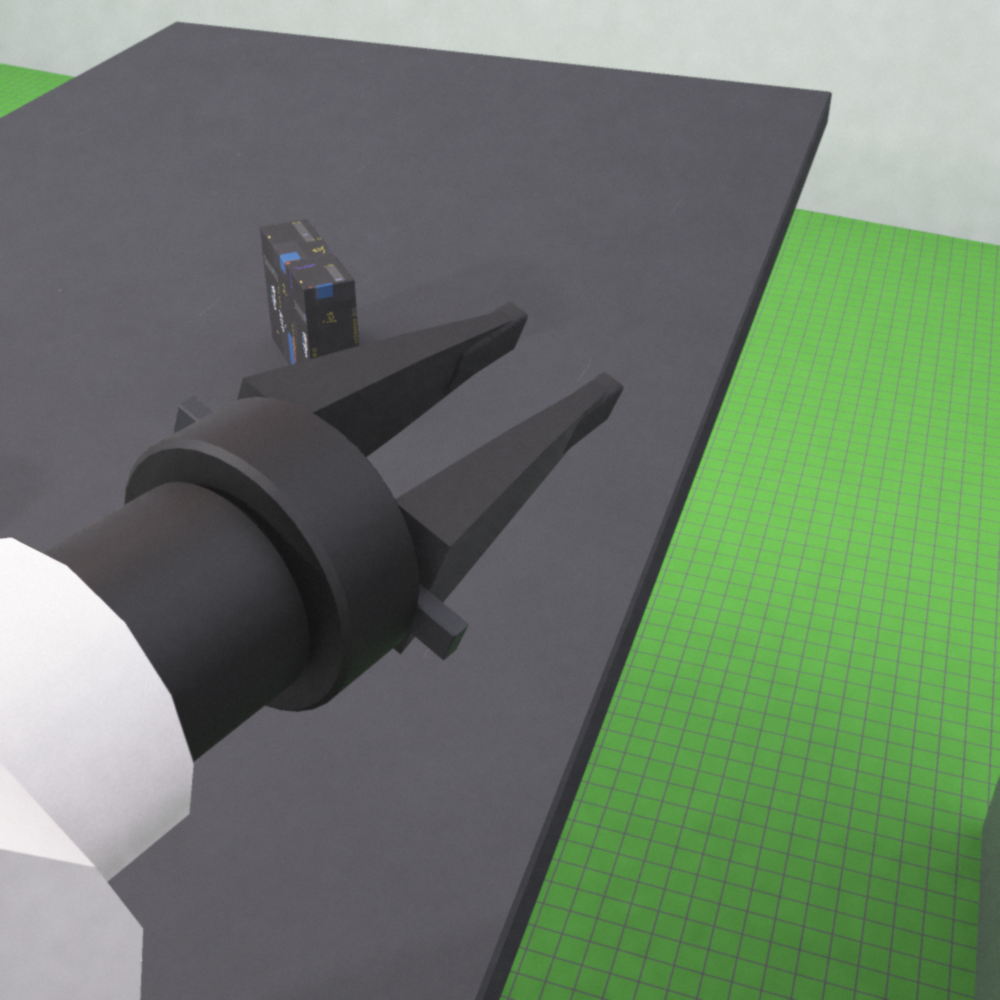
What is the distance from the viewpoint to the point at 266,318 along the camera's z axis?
0.810 metres

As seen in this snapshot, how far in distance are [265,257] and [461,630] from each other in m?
0.489

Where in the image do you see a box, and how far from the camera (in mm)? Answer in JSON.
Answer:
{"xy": [307, 293], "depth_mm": 686}

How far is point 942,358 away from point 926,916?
4.310 feet

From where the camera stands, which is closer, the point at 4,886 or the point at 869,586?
the point at 4,886

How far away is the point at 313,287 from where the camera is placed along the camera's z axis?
2.250ft

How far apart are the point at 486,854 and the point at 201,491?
0.791 ft

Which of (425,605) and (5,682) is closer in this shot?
(5,682)

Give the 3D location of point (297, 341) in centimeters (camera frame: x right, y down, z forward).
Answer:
(-11.2, -8.8, 72.7)

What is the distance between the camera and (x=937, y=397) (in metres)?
2.392

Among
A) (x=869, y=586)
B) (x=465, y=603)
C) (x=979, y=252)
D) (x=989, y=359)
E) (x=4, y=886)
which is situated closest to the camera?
(x=4, y=886)

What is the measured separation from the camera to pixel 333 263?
70.7 cm

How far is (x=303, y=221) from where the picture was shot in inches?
29.58

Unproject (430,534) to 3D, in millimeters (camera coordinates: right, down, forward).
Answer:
(-16, 8, 306)

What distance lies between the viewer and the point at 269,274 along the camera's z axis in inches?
29.61

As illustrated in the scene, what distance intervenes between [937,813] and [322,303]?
1213 millimetres

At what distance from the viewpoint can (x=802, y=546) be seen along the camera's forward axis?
203.5 centimetres

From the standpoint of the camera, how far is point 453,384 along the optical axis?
38.6 cm
